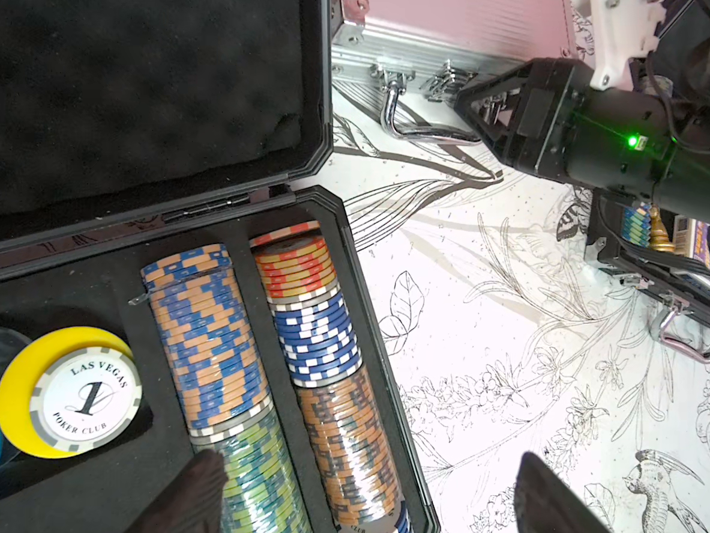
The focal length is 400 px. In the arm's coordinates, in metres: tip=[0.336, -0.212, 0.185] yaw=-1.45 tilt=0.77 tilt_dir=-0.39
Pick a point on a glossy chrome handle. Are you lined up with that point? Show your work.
Glossy chrome handle: pixel (423, 133)
Going straight down, the gripper lands at: (273, 399)
Offset right in the image: about 0.124 m
Offset up in the image: about 0.175 m
Image right, in the arm's axes = (cos(yaw), sin(yaw)) = (cos(-1.45), sin(-1.45)) = (0.121, -0.993)
Image up, in the arm's axes = (-sin(yaw), cos(yaw)) = (0.993, 0.121)
Move = offset right * image right + offset up * image up = 0.124 * (0.121, -0.993) + 0.175 * (0.993, 0.121) = (0.189, -0.102) m
Target = tip + move = (0.336, -0.212) + (0.189, -0.102) = (0.525, -0.314) m
Distance to move = sqrt(0.189^2 + (-0.102)^2) = 0.215 m
Lined up (within 0.02 m)? 0.215 >= 0.02, so no
